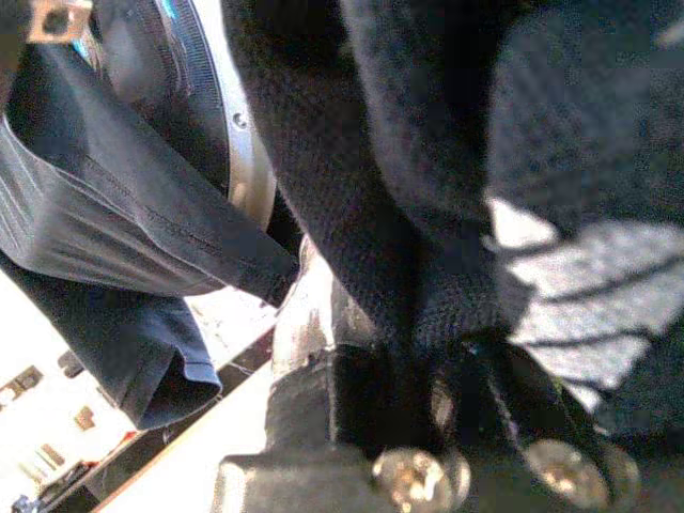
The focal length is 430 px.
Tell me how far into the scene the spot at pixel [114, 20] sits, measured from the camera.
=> 10.8 in
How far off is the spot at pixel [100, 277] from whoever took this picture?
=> 15.5 in
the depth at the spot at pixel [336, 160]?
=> 2.4 in
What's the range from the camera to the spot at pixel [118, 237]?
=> 13.3 in
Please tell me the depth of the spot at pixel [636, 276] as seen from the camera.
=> 2.2 in
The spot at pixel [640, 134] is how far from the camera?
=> 2.0 in
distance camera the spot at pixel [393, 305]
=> 2.5 in
